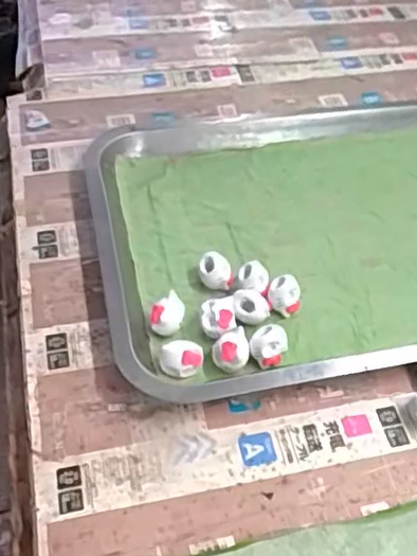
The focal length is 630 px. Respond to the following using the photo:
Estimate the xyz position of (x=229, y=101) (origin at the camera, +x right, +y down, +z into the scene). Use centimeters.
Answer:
(2.0, -15.9, 60.5)

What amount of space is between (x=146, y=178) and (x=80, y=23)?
278 mm

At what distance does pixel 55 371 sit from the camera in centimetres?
39.6

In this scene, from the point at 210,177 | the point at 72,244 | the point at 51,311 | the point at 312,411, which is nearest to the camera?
the point at 312,411

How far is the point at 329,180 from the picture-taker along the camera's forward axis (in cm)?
52.2

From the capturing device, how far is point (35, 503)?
13.20 inches

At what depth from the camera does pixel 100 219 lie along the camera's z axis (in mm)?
487

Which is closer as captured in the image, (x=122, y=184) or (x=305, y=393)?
(x=305, y=393)

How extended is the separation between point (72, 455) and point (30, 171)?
0.874 feet

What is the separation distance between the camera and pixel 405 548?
313 millimetres

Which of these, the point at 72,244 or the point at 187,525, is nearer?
the point at 187,525

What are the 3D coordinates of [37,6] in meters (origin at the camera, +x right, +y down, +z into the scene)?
(-0.181, -0.286, 0.748)

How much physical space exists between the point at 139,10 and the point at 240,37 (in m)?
0.123

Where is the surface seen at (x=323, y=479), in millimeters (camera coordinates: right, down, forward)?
(65, 114, 343)

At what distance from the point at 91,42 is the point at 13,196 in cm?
25.0

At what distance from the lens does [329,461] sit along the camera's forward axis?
35.1 cm

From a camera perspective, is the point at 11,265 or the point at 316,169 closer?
the point at 11,265

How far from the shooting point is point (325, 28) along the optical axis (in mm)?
710

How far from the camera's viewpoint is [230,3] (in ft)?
2.460

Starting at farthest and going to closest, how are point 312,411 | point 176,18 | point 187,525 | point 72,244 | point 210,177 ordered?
1. point 176,18
2. point 210,177
3. point 72,244
4. point 312,411
5. point 187,525

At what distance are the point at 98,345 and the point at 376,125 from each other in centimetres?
31.9

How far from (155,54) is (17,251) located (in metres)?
0.289

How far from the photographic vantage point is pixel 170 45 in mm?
680
